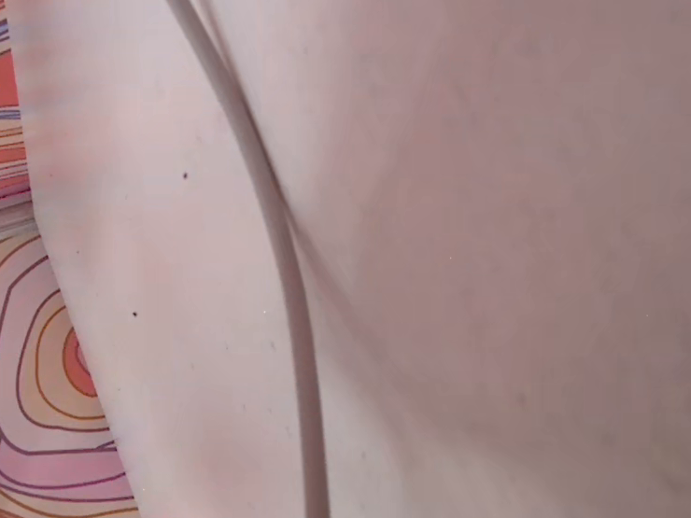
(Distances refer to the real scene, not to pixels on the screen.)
Measure the straight-line distance from pixel [291, 5] to pixel [77, 350]. A rough figure will do.
Looks like 76 centimeters.
How far off is pixel [430, 21] from whoever took this picture? A rough figure will do.
Roughly 6 centimeters.
From this vantage point, how far off is pixel [499, 14]? A rough figure will do.
It's roughly 6 centimeters from the lens.
checking depth order, pixel [77, 350] or pixel [361, 514] nearer the camera?
That's pixel [361, 514].
100 centimeters: is pixel [37, 501] farther than that from the camera? Yes or no?
No.
